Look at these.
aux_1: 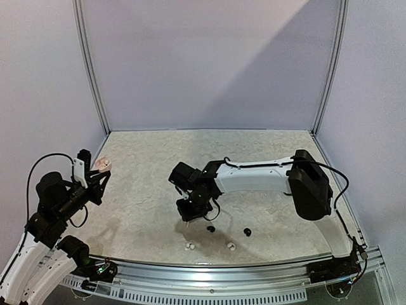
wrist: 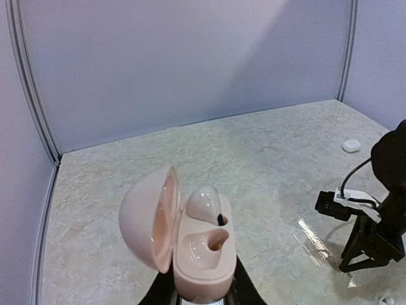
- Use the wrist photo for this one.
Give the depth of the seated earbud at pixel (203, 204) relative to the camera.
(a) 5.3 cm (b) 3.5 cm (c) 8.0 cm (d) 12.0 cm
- c
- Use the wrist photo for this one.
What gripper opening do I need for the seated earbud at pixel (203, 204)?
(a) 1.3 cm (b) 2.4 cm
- a
